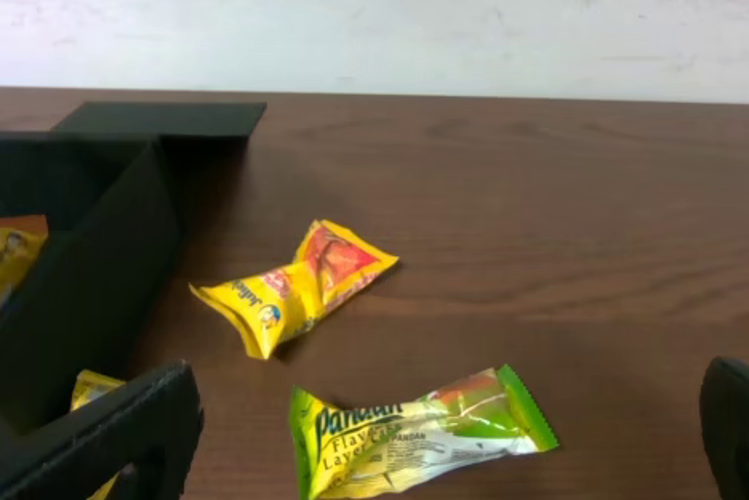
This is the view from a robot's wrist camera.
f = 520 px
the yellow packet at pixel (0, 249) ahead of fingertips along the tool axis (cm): 13.6
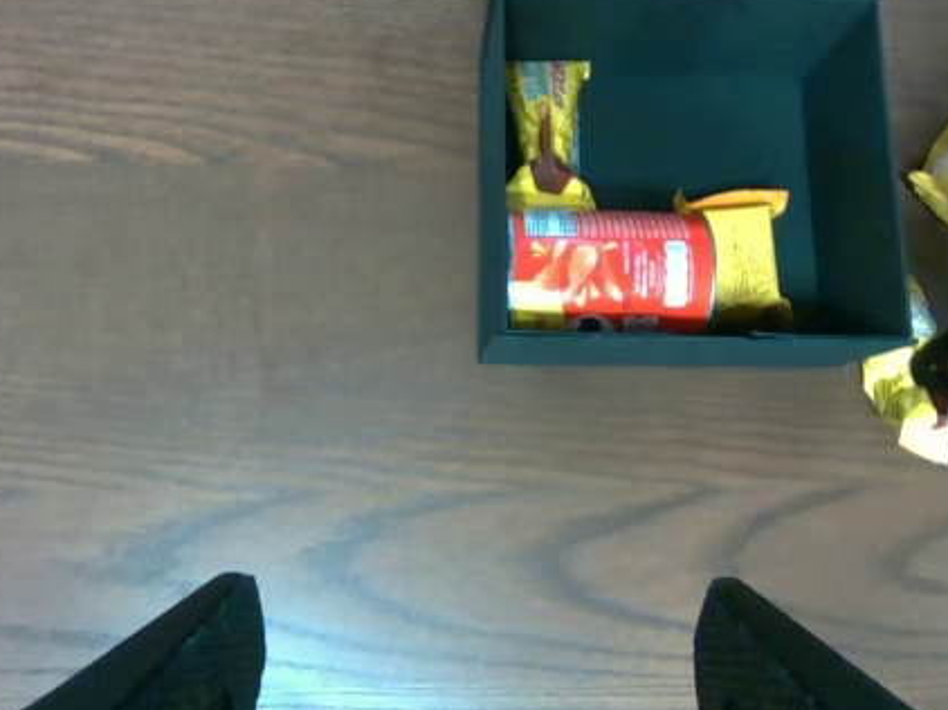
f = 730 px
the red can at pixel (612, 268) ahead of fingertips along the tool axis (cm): 25.6
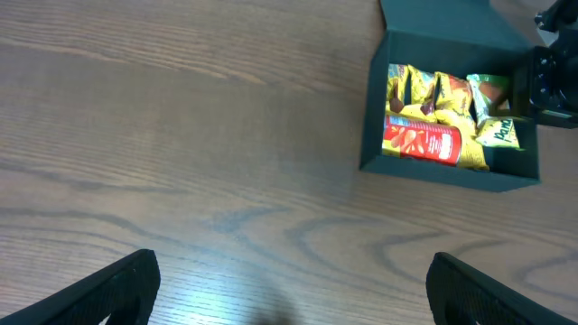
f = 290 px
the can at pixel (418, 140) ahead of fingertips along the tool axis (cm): 26.6
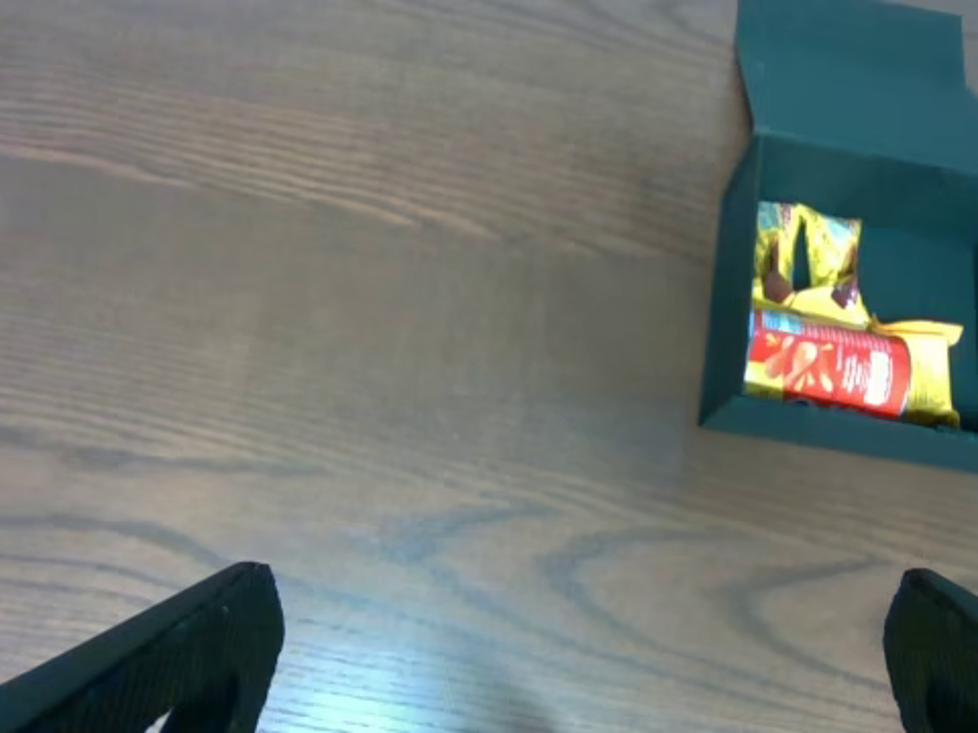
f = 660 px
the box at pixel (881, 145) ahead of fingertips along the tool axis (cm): 37.8
